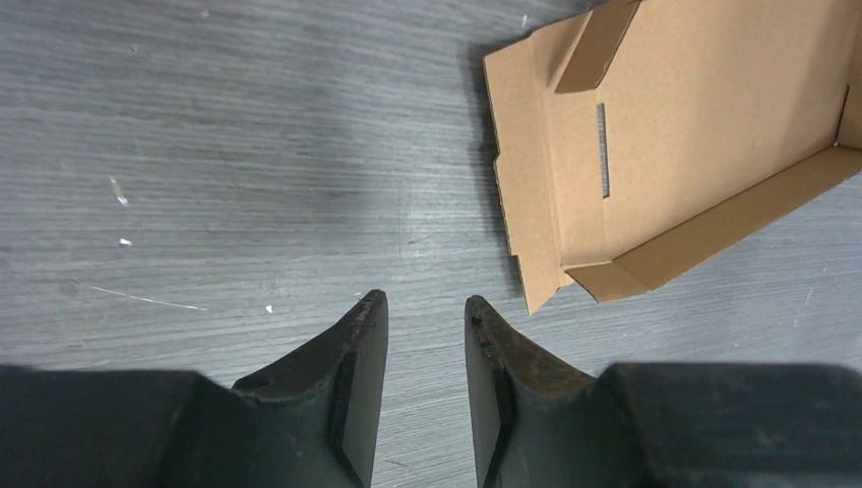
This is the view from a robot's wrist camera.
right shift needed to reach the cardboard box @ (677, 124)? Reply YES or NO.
YES
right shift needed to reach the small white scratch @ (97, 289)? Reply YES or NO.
NO
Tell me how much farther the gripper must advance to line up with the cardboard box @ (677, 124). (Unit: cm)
11.6
